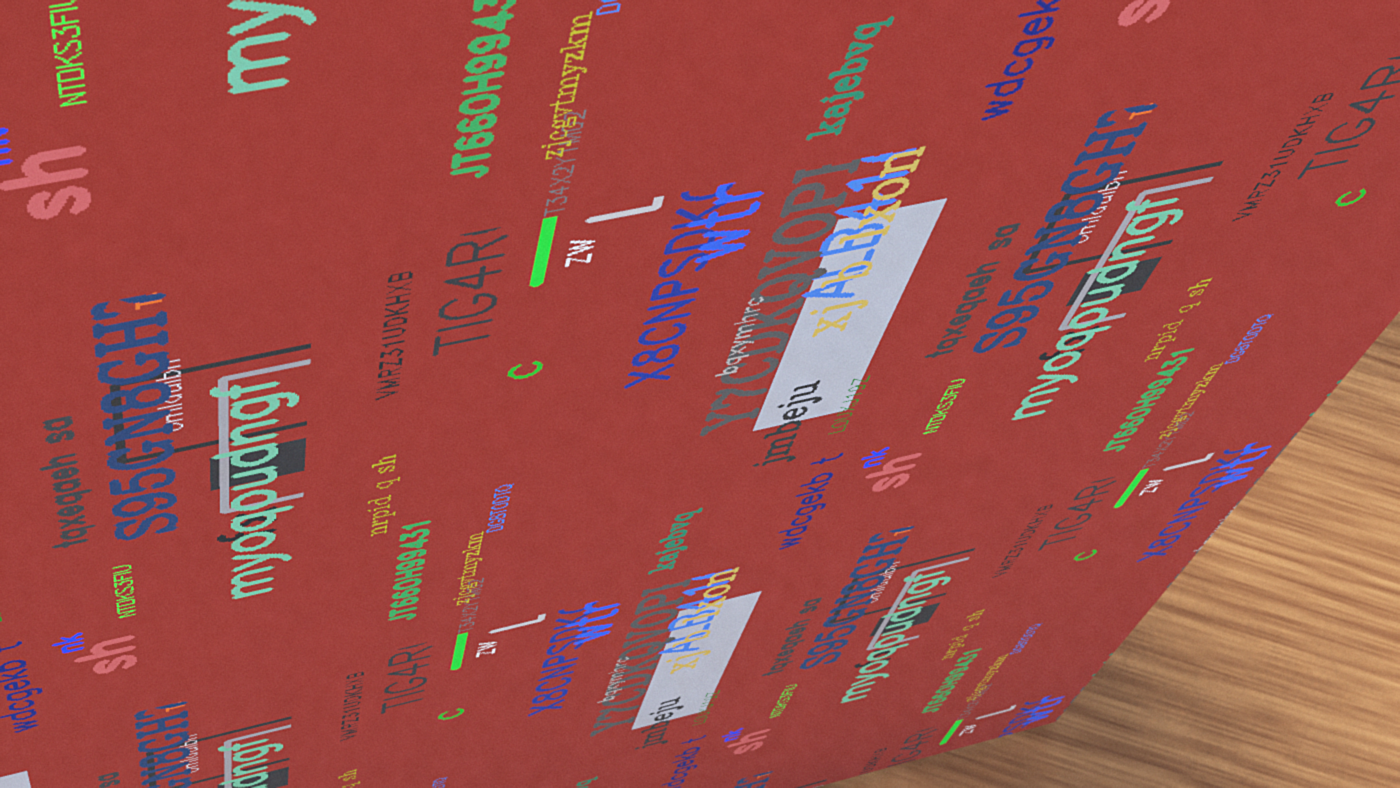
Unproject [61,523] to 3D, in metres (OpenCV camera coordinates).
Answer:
(-0.063, 0.013, 0.235)

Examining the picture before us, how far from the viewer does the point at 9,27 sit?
16.6 cm

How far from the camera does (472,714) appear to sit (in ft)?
1.066

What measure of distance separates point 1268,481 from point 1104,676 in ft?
0.186

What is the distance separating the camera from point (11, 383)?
209 mm

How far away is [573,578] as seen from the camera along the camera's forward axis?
0.293 m

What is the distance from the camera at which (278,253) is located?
204 mm

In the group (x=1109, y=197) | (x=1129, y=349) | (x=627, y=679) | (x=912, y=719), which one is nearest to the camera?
(x=1109, y=197)

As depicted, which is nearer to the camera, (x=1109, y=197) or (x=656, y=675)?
(x=1109, y=197)

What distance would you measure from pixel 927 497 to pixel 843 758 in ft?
0.362

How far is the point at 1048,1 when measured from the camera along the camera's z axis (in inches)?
8.20

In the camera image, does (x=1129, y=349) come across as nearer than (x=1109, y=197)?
No

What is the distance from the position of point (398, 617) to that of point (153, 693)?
0.030 metres

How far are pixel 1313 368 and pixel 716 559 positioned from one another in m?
0.082

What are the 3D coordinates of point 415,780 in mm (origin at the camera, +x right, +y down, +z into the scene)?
(-41, 56, 342)

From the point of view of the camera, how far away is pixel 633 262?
0.226 metres

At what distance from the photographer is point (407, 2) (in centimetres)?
17.8

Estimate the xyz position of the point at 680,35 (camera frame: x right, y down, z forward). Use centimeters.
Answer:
(-0.2, -2.9, 19.4)

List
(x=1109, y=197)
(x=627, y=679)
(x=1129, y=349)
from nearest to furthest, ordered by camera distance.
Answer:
(x=1109, y=197) → (x=1129, y=349) → (x=627, y=679)

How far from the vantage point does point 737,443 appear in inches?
10.71

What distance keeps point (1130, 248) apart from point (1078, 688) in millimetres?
171

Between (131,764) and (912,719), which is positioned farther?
(912,719)

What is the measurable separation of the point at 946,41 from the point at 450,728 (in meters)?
0.152
